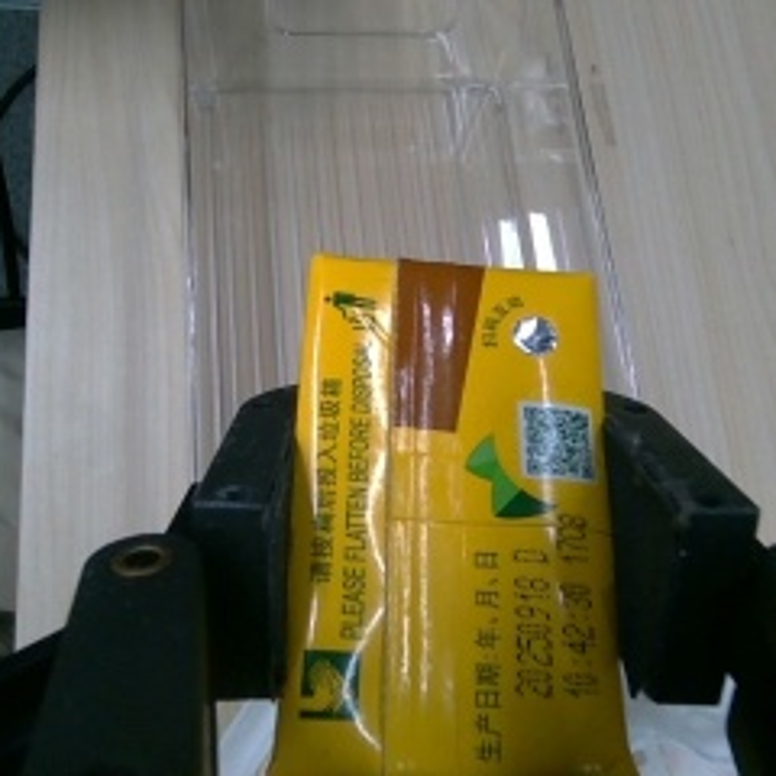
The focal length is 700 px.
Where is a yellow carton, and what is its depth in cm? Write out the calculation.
Pixel: (454, 667)
Edges: (295, 514), (606, 514)
Size in pixels = 606 - 295 = 311 px
Real size ≈ 3.5 cm
Distance = focal length * real size / size in pixels = 700 * 3.5 / 311 = 7.9 cm
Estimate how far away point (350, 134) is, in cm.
35.2
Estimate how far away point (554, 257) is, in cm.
34.6
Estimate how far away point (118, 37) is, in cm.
34.8
